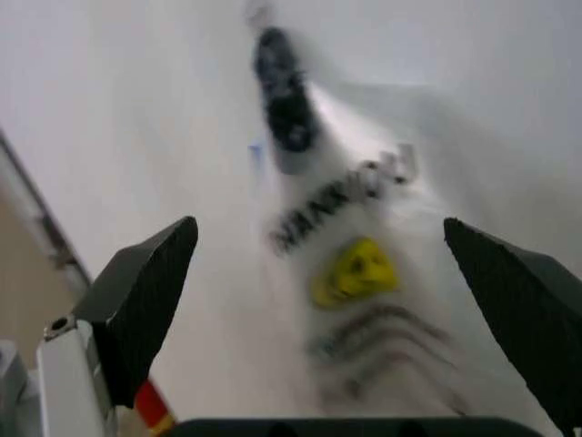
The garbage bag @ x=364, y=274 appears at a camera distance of 0.393 metres.
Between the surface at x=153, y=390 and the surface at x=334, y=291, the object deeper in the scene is the surface at x=153, y=390.
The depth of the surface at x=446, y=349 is 0.298 metres.
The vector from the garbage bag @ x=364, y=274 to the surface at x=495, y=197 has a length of 0.162 metres.
